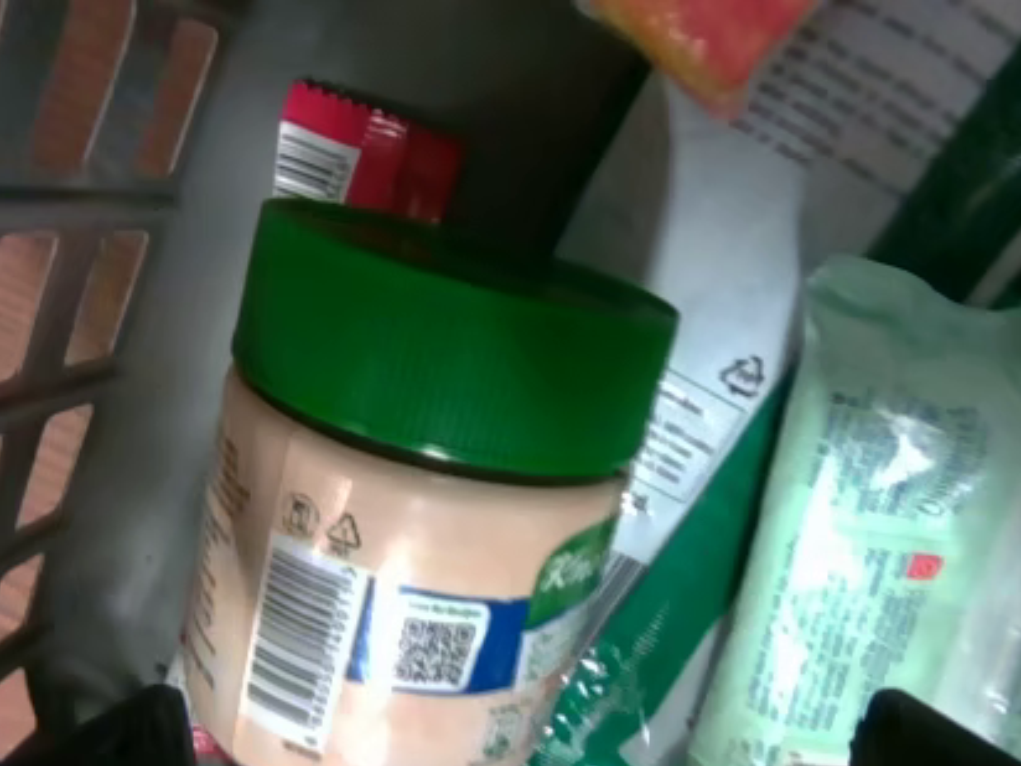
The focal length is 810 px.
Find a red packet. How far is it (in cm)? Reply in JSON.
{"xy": [358, 157], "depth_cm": 14.9}
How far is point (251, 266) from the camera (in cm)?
11.3
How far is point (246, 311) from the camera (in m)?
0.113
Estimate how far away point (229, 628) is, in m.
0.117
